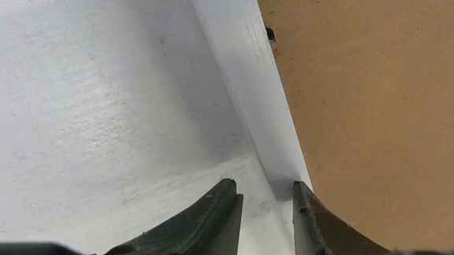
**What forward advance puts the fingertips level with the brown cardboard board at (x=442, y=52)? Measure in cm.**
4.8 centimeters

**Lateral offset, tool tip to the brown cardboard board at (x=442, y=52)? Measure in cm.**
right by 7.9 centimeters

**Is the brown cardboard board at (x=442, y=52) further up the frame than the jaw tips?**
yes

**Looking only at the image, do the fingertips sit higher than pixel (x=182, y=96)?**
no

